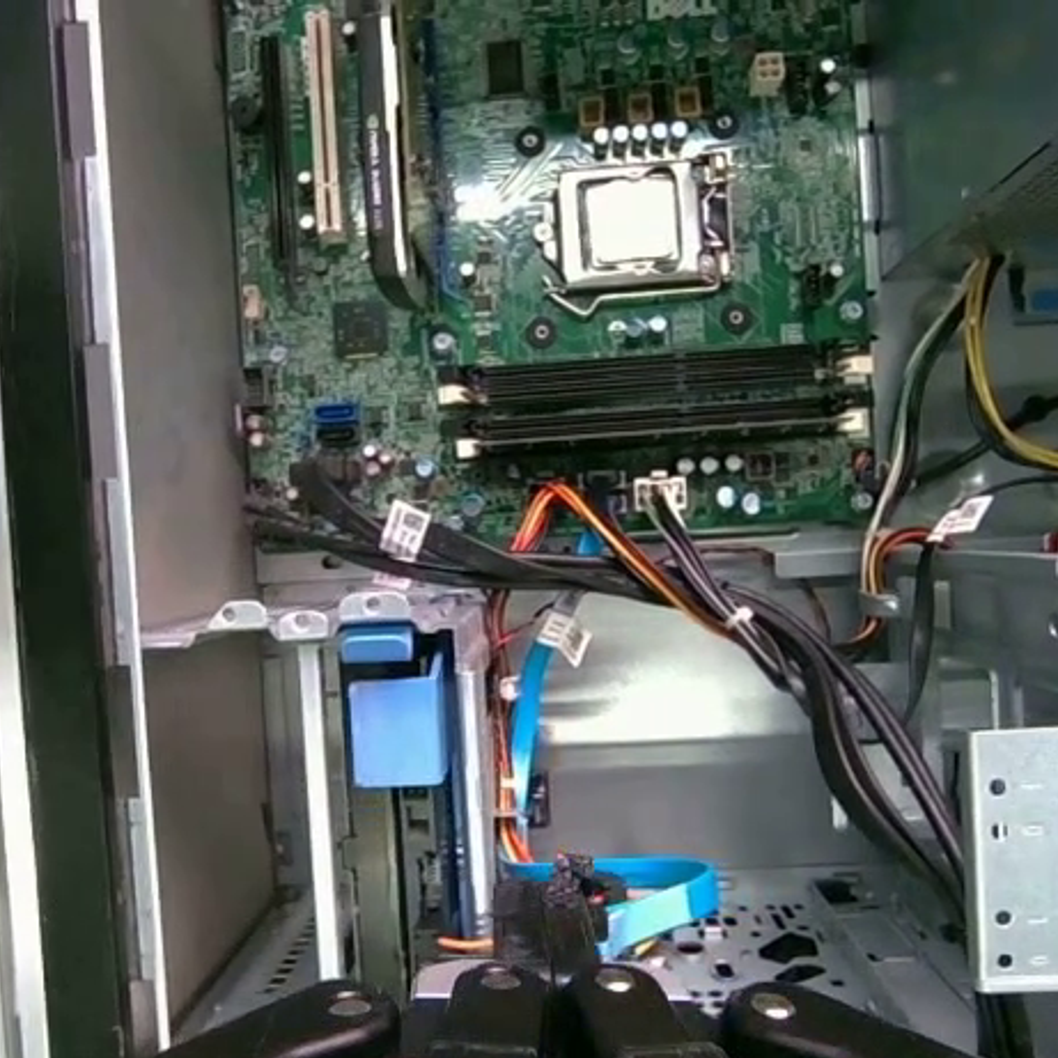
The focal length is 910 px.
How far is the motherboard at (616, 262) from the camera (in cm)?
35.4
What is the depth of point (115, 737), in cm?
21.4
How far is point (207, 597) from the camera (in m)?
0.32
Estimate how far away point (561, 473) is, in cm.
35.0
